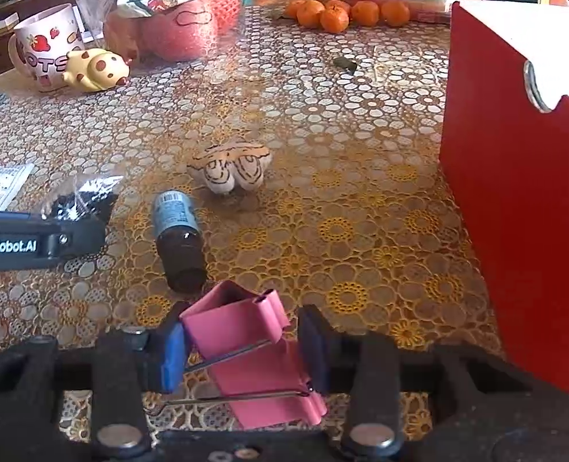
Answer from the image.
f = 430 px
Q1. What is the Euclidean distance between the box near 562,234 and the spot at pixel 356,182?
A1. The spot at pixel 356,182 lies at a distance from the box near 562,234 of about 15.5 centimetres.

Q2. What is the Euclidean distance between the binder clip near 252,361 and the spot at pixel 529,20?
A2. The spot at pixel 529,20 lies at a distance from the binder clip near 252,361 of about 23.6 centimetres.

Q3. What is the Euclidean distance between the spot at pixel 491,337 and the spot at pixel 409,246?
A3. The spot at pixel 409,246 lies at a distance from the spot at pixel 491,337 of about 6.8 centimetres.

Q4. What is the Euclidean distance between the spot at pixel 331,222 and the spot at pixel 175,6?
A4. The spot at pixel 175,6 lies at a distance from the spot at pixel 331,222 of about 32.4 centimetres.

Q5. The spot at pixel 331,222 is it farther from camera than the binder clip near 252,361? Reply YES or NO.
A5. YES

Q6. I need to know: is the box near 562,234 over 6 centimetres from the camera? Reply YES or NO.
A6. YES

